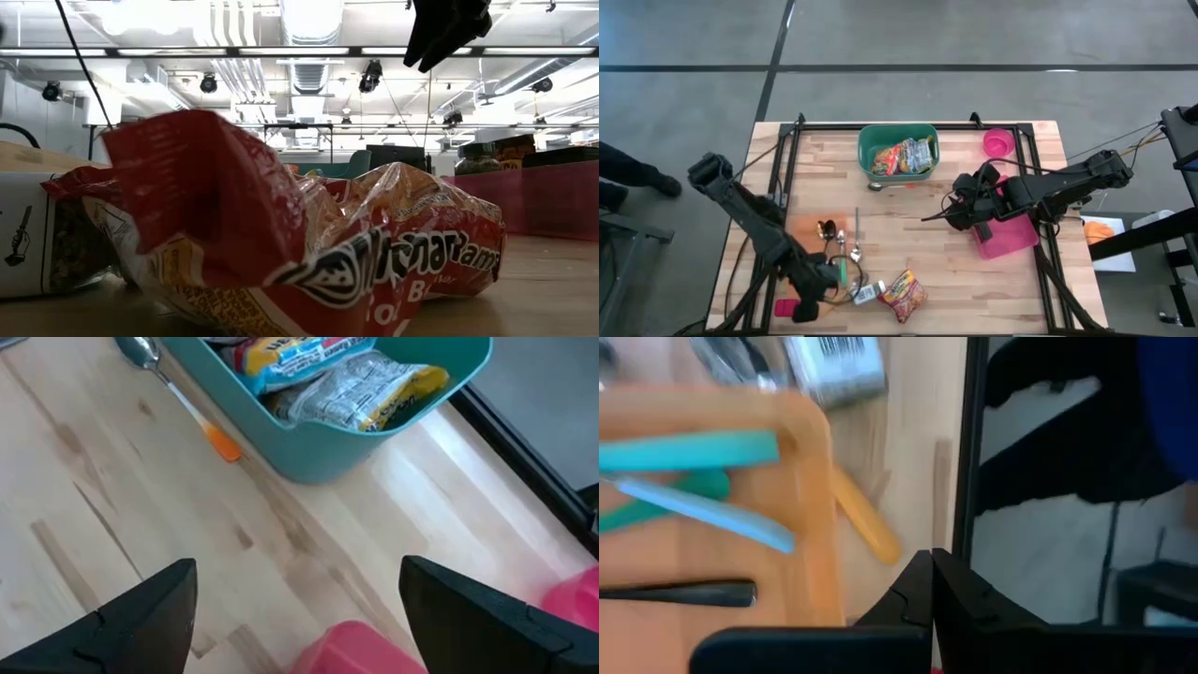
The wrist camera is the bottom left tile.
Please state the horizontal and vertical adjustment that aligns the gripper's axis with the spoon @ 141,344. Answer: 0.126m to the left / 0.070m up.
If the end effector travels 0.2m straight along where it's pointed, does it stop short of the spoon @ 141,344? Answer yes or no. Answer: Yes.
